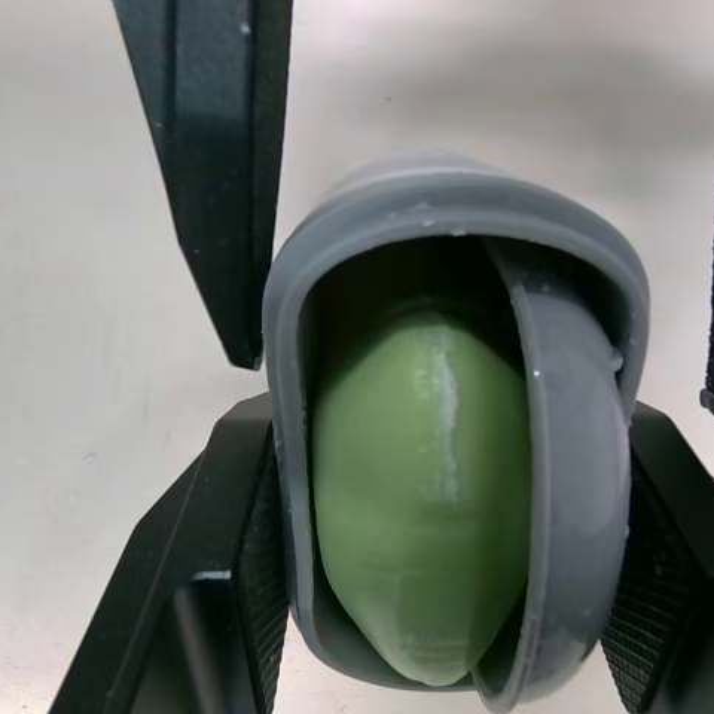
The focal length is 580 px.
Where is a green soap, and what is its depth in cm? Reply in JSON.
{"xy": [421, 415], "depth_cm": 5.5}
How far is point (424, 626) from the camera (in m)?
0.060
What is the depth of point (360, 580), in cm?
6.0
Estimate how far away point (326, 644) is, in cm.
6.7
